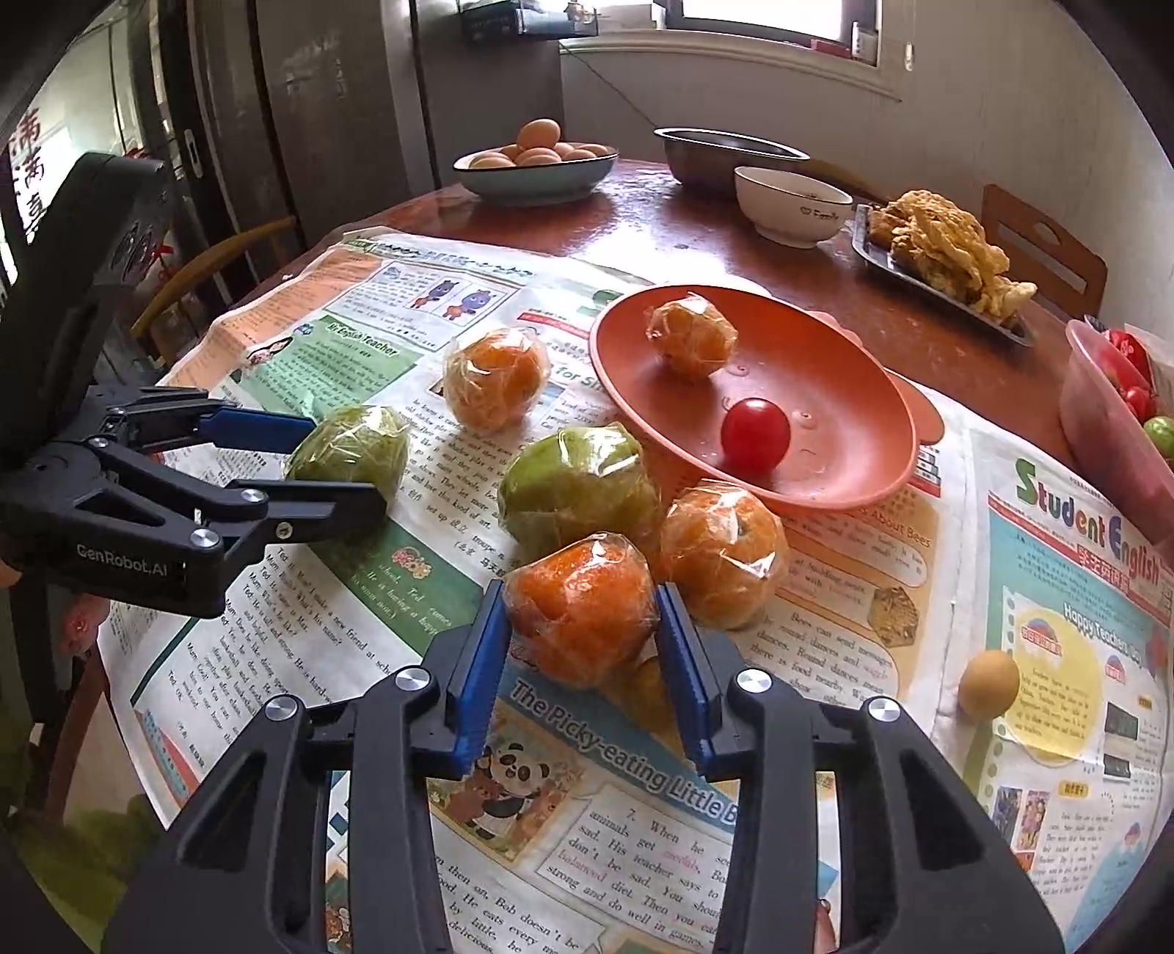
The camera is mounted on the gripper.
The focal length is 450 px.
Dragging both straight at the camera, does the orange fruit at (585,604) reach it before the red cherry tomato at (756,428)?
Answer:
yes
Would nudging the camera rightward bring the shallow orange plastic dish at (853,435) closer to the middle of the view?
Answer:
yes
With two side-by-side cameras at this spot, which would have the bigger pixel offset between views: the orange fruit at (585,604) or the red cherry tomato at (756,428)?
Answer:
the orange fruit
